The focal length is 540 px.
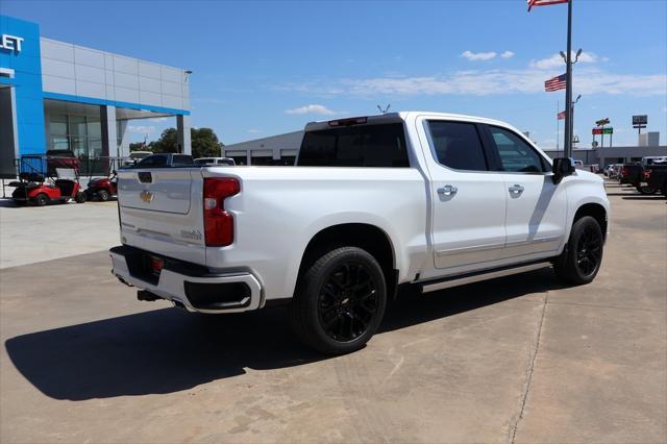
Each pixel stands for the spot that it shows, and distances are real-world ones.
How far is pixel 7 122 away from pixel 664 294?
35.0 m

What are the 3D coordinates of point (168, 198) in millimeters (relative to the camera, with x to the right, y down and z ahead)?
(-1233, -175, 4051)

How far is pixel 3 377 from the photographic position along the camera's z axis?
4.08m

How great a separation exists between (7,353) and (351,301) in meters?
2.96

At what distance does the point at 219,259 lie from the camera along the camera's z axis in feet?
11.9

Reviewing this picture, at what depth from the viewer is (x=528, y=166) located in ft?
19.6

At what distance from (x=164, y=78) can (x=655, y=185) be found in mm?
32969

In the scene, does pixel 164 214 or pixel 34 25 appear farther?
pixel 34 25

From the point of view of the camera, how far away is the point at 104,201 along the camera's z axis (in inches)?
958

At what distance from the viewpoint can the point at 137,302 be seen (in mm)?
6254

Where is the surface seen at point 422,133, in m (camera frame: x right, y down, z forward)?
(0.82, -0.81, 5.00)

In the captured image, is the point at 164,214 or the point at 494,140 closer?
the point at 164,214

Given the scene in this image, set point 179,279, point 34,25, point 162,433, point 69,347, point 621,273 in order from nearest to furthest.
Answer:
point 162,433 < point 179,279 < point 69,347 < point 621,273 < point 34,25

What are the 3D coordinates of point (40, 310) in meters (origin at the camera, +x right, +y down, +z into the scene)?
(-3.23, 0.97, 5.98)

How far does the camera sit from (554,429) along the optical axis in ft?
10.4

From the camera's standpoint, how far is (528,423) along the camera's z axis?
10.6 ft

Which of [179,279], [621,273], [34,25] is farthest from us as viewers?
[34,25]

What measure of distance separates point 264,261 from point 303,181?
657 millimetres

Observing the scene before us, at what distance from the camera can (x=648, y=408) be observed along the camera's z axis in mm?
3461

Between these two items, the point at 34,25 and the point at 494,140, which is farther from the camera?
the point at 34,25

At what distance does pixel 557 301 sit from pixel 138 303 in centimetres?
472

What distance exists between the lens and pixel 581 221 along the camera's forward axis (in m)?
6.59

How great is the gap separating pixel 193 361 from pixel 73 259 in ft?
19.4
